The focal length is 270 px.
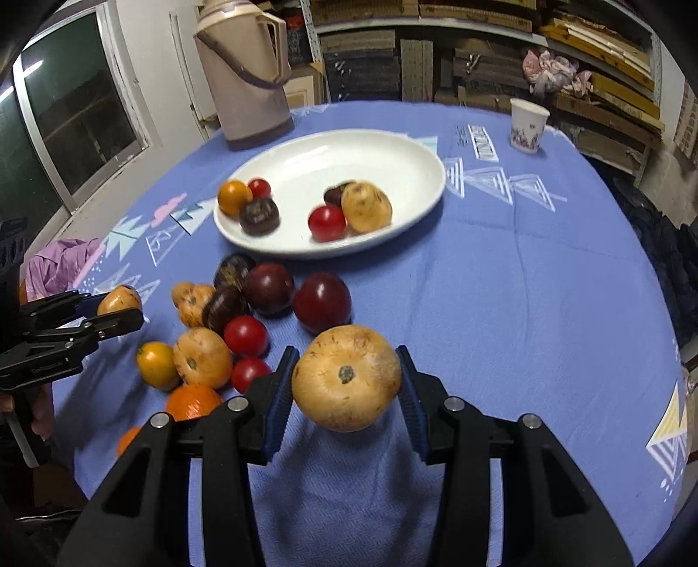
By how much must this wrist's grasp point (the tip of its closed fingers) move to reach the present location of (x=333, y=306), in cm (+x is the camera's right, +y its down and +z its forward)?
(-0.8, -2.5, 4.1)

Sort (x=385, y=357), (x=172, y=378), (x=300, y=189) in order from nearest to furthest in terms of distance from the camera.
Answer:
(x=385, y=357) < (x=172, y=378) < (x=300, y=189)

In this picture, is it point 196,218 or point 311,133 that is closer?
point 196,218

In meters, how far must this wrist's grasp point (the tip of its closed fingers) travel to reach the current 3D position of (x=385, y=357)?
0.032

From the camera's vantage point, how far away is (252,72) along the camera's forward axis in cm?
35.7

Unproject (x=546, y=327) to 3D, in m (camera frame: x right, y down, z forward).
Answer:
(0.156, 0.031, 0.162)

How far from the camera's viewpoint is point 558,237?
0.699 feet

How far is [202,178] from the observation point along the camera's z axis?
42.3cm

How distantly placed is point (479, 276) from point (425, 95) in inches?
52.47

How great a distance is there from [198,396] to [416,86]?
1482 mm

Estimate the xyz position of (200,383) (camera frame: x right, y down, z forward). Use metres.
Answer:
(-0.097, 0.064, 0.152)

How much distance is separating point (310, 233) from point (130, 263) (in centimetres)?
28.6

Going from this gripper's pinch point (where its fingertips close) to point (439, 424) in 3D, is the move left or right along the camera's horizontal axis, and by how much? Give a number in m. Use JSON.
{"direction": "right", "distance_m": 0.027}

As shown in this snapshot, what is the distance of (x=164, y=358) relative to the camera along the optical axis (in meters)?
0.159

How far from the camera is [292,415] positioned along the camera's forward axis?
15.7 centimetres

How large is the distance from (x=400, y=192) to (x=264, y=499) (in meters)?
0.303

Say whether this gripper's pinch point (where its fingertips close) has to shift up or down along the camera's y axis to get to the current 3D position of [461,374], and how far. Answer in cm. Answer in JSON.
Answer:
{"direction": "down", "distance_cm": 2.0}

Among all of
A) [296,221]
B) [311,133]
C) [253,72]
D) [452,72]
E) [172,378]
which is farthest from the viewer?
[452,72]

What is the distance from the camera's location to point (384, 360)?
0.101 meters

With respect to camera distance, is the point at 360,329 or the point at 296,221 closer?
the point at 360,329

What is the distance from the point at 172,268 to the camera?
27.0 centimetres

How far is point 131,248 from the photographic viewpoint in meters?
0.326

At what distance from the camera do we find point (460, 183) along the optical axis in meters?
0.290

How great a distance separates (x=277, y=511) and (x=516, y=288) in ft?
0.779

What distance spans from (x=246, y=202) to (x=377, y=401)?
246 mm

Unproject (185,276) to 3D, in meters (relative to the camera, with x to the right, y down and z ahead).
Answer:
(-0.174, -0.012, 0.257)

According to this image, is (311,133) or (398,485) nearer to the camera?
(398,485)
